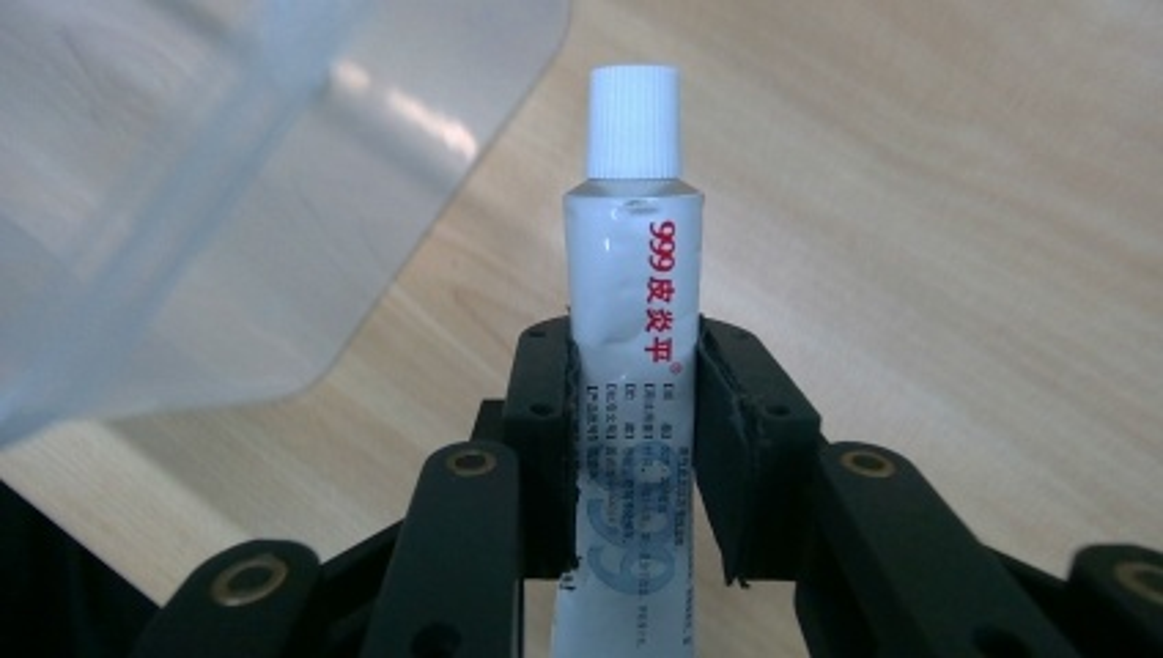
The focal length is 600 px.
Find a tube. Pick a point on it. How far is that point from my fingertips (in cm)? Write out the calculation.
Where the fingertips would meet: at (627, 363), depth ≈ 11.2 cm
Tube: at (632, 341), depth ≈ 8.9 cm
Forward = object depth - fingertip depth = 8.9 - 11.2 = -2.3 cm
Right of the fingertips ≈ -0.1 cm
Down from the fingertips ≈ -0.5 cm
Distance = √(forward² + right² + down²) = √((-2.3)² + (-0.1)² + (-0.5)²) = 2.4 cm
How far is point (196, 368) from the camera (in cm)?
19.2
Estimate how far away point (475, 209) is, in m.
0.191
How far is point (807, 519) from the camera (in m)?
0.075
